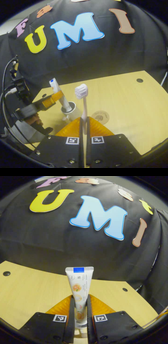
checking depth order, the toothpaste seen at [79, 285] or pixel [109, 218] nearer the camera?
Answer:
toothpaste seen at [79, 285]
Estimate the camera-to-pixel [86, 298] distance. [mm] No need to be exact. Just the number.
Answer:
105
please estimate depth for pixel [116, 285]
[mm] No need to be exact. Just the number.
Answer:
548
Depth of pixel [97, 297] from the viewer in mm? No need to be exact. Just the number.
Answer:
376
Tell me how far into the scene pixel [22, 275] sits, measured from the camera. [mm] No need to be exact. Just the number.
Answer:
328
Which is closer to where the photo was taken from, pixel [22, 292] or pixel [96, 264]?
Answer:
pixel [22, 292]
